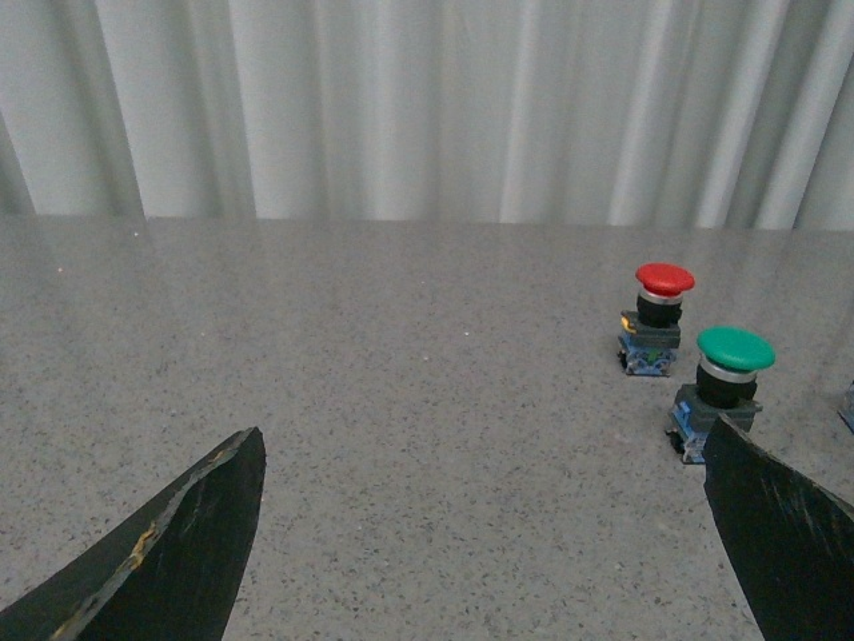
how much do we shift the wrist sideways to center the fingers on the green button at (x=727, y=382)
Give it in inches.
Right: 6.1 inches

Find the distance between the green button at (x=727, y=382) and the camera. Give it in inches.
11.3 inches

